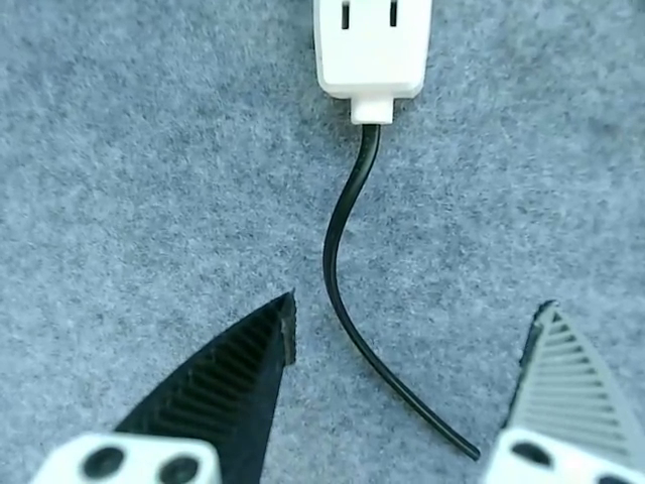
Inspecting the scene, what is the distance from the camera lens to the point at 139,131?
6.27 inches

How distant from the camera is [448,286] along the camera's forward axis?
0.481 feet

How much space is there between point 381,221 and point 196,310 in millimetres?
79

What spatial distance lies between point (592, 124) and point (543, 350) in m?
0.067

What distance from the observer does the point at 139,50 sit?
0.497 ft

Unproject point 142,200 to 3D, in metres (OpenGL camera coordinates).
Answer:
(-0.065, 0.016, -0.166)

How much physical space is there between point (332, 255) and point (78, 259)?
0.339ft

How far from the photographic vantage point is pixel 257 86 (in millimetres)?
145

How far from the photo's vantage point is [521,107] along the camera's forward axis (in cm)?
12.9

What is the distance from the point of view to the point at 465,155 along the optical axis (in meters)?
0.136

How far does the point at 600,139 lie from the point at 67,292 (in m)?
0.195

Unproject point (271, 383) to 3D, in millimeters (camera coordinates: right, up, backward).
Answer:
(-12, -33, -108)

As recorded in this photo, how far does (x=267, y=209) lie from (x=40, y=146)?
0.298ft

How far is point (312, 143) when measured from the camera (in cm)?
14.6

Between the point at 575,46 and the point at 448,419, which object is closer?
the point at 575,46

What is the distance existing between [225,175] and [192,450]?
0.100 metres

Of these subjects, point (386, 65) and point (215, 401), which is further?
point (386, 65)

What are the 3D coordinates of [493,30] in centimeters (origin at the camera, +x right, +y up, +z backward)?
(4.7, 5.8, -12.6)

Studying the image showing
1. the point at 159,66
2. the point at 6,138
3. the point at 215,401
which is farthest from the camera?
the point at 6,138

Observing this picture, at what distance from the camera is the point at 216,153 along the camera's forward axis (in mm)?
155

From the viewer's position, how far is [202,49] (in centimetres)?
14.6

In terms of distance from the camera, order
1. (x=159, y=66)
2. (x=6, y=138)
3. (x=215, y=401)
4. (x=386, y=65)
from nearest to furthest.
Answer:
(x=215, y=401) < (x=386, y=65) < (x=159, y=66) < (x=6, y=138)

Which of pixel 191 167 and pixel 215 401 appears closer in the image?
pixel 215 401
